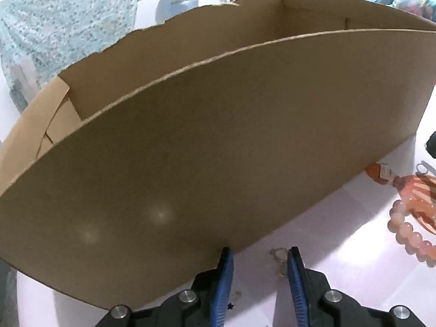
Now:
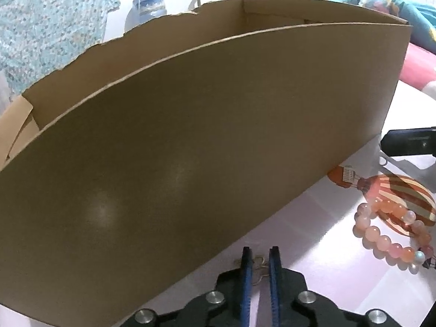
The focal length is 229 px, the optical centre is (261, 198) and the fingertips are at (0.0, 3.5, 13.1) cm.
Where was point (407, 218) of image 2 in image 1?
out of view
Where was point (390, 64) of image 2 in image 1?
[428, 70]
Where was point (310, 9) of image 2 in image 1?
[346, 8]
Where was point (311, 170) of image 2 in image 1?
[347, 167]
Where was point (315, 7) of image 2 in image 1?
[350, 6]
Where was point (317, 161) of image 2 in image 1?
[353, 159]
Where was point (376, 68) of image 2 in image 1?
[414, 74]
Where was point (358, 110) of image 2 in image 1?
[395, 112]
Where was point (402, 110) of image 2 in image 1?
out of view
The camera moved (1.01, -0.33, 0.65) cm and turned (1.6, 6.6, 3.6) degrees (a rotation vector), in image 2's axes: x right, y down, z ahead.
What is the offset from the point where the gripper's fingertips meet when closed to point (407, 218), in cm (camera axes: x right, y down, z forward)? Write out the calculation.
Same point in image 1: out of view, so can't triangulate
Depth by eye ≈ 13.5 cm
Right of the camera ≈ 10.2 cm
Down from the camera ≈ 1.4 cm
From the fingertips = (right, down, depth) − fingertips = (10.2, 1.4, 13.5) − (0.0, 3.5, 13.1) = (10.2, -2.1, 0.4) cm
Between the fingers? no
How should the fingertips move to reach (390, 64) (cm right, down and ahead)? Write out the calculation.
Same point in image 1: (428, 70)
Lens distortion: too large to triangulate
Depth by eye ≈ 12.1 cm
Right of the camera ≈ 9.1 cm
Down from the camera ≈ -9.4 cm
From the fingertips = (right, down, depth) − fingertips = (9.1, -9.4, 12.1) − (0.0, 3.5, 13.1) = (9.1, -12.9, -1.0) cm
Between the fingers? no
